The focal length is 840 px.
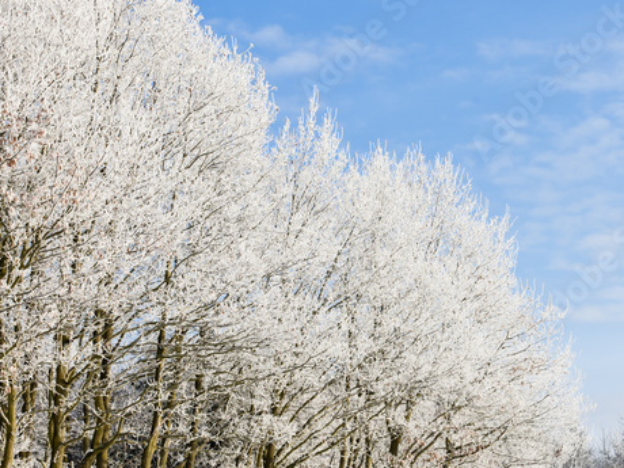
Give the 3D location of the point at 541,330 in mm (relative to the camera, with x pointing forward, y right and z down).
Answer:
(21861, 6181, 2586)

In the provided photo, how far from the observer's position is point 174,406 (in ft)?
53.0

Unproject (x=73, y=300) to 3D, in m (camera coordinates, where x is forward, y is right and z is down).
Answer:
(12.58, -3.31, 0.97)

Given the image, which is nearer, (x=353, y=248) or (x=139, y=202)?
(x=139, y=202)

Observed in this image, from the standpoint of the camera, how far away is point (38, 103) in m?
12.6

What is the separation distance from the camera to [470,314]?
20.1 metres

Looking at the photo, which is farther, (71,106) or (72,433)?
(72,433)

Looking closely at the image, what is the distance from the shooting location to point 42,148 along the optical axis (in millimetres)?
12492

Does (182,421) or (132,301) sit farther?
(182,421)

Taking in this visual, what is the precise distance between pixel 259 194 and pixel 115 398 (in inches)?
343

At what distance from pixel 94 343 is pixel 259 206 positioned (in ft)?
12.8

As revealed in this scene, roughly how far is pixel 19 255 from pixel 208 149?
179 inches

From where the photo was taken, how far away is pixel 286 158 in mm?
19139

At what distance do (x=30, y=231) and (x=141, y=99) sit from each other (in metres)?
3.91

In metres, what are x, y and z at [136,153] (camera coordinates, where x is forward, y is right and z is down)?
(13.32, -2.57, -1.17)

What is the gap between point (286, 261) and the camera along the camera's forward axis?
55.0 feet

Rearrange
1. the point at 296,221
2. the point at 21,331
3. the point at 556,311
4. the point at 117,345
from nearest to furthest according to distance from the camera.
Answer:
1. the point at 21,331
2. the point at 117,345
3. the point at 296,221
4. the point at 556,311

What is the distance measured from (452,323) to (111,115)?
9.41m

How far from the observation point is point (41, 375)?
1408 centimetres

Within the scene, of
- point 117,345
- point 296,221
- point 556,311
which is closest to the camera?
point 117,345

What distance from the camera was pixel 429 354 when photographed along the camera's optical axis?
61.9ft

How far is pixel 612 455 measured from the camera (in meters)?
43.7

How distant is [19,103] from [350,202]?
942cm
